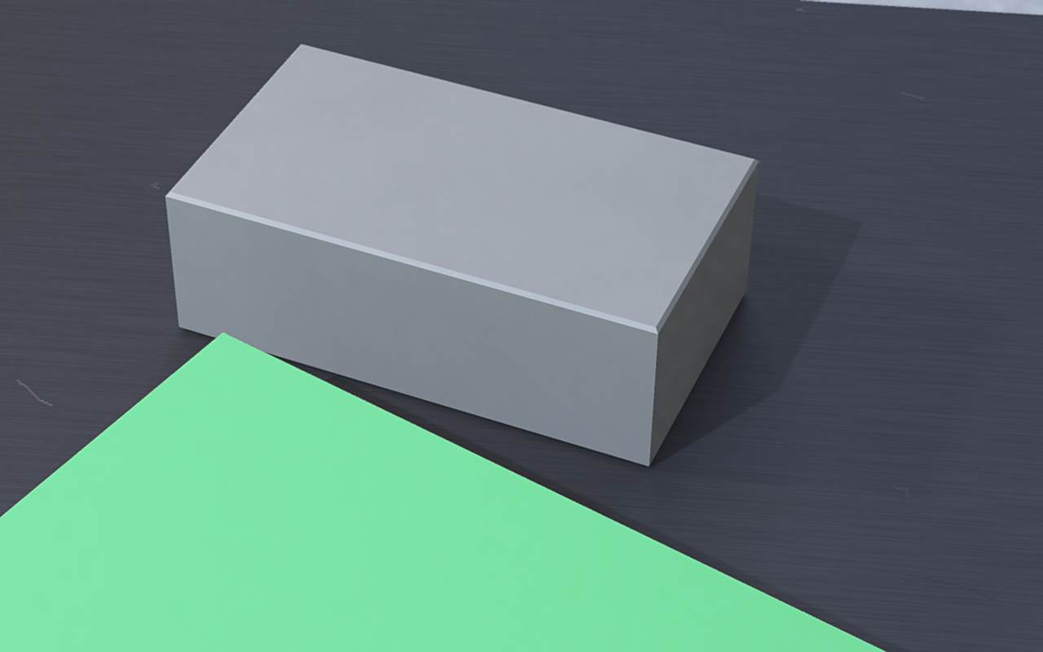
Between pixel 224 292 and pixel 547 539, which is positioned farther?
pixel 224 292

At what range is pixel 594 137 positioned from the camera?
489 mm

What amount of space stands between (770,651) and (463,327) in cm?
10.2

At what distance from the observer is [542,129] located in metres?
0.491

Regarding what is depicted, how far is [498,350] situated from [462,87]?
6.9 centimetres

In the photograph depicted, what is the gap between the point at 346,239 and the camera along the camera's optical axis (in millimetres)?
462

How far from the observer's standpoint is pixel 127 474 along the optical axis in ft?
1.386

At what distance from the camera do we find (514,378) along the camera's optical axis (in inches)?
18.30

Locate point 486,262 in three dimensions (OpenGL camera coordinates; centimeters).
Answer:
(-0.7, 1.2, -45.7)

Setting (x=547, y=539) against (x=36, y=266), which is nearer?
(x=547, y=539)

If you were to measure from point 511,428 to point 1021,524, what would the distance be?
0.333 feet

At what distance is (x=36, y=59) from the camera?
1.874ft

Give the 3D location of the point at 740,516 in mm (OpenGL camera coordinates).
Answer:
(42, -37, -456)

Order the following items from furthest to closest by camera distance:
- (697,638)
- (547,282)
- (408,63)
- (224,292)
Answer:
(408,63) → (224,292) → (547,282) → (697,638)

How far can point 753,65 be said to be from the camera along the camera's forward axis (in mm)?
574

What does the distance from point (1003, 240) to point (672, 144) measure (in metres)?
0.085

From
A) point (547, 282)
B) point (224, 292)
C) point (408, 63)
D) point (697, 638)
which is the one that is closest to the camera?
point (697, 638)

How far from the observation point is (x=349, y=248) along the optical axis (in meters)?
0.461

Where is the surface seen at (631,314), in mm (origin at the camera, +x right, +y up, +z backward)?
(21, 2, -446)

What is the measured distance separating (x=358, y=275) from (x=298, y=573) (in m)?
0.080

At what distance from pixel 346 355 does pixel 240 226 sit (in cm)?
3.4

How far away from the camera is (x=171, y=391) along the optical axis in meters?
0.440
